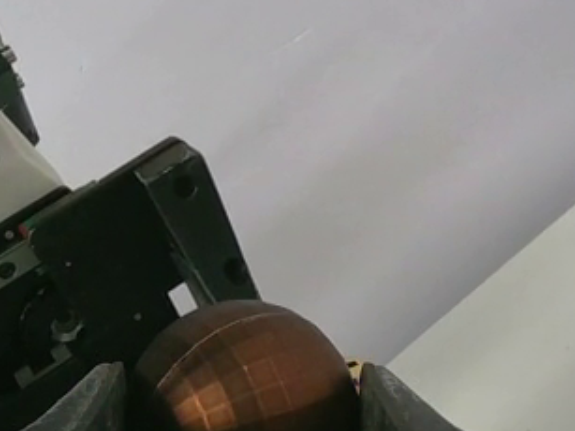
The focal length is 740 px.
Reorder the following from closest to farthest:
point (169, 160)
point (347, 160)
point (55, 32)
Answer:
point (169, 160), point (55, 32), point (347, 160)

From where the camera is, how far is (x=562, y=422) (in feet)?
2.020

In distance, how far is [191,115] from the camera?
742 mm

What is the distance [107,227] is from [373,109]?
1.864 ft

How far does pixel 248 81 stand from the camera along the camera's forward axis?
744 mm

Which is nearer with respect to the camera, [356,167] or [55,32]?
[55,32]

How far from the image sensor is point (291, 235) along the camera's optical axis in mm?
805

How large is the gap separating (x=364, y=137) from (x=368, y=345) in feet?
0.818

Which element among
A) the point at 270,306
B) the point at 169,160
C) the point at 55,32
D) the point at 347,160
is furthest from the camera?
the point at 347,160

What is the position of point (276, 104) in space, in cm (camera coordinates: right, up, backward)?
(-1.2, 11.1, -75.7)

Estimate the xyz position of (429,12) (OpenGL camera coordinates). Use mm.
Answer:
(141, 201, -764)

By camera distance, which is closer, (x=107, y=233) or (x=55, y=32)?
(x=107, y=233)

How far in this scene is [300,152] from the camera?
0.779 meters

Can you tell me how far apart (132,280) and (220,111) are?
0.510 metres

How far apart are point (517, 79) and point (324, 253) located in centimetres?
27.5

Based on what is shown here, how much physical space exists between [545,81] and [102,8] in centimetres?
46.7

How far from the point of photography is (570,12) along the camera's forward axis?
2.615ft

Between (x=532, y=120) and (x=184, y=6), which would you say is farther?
(x=532, y=120)

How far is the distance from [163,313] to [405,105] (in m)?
0.573

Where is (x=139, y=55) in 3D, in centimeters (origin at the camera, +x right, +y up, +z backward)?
(-14.2, 15.2, -71.3)

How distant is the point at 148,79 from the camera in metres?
0.721

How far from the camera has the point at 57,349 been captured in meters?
0.256

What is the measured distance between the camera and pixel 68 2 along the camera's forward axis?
0.685 metres
